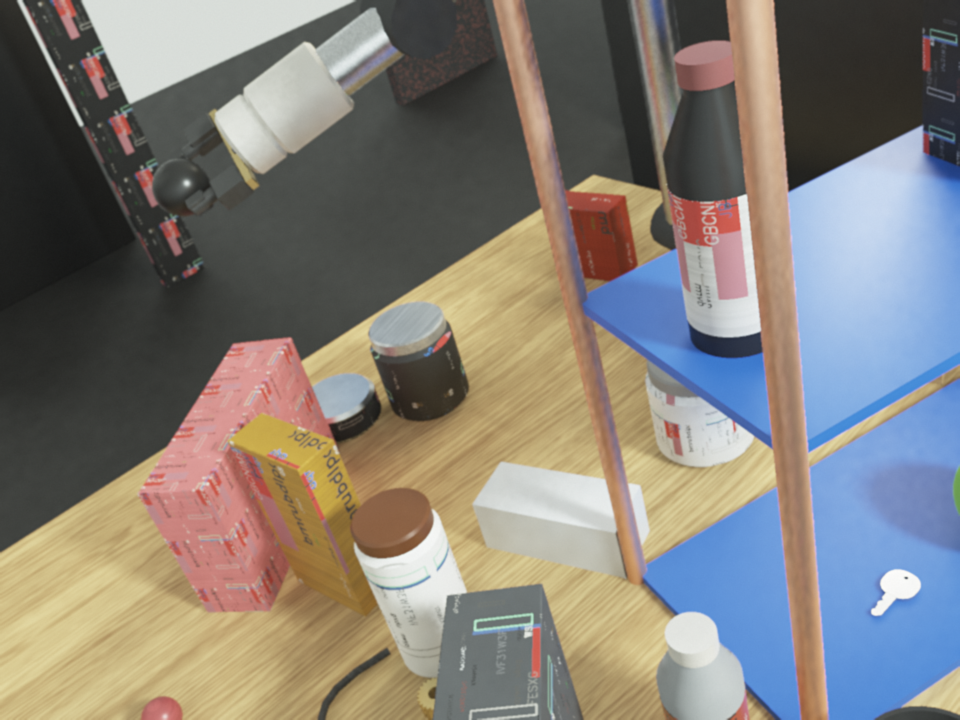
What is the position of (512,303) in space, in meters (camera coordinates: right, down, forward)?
(0.039, -0.068, 1.186)

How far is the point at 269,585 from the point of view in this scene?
0.868 metres

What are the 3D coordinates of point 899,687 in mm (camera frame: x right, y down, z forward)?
(278, 217, 655)

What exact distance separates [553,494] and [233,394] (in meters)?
0.302

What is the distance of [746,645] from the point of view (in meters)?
0.710

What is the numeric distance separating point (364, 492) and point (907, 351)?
57.3 centimetres

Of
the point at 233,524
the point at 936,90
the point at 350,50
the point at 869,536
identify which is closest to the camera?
the point at 936,90

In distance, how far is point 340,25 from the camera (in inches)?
195.39

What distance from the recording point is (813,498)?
80.8 cm

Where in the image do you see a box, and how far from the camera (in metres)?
(216, 486), 0.801 metres

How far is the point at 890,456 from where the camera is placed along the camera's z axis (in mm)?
824

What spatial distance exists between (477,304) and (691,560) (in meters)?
0.505

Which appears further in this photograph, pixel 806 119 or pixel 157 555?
pixel 806 119

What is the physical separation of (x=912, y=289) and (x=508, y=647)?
31.2 centimetres

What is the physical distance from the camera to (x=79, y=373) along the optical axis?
264.6cm

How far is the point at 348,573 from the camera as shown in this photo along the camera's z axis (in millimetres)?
805

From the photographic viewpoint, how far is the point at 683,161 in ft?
1.639

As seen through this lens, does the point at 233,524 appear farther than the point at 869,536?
Yes
